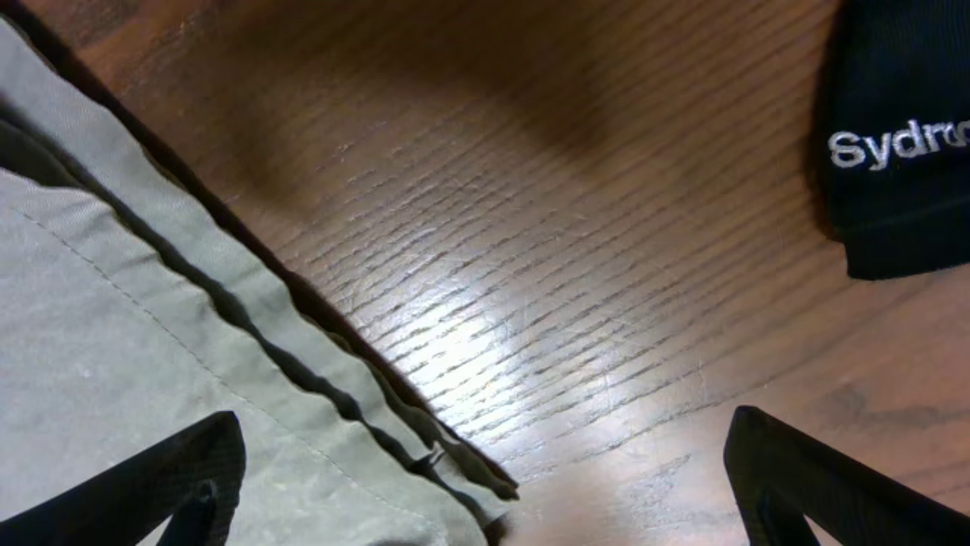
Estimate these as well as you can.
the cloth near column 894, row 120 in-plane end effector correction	right: 4.1 in / up: 2.2 in
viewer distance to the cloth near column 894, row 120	4.8 in
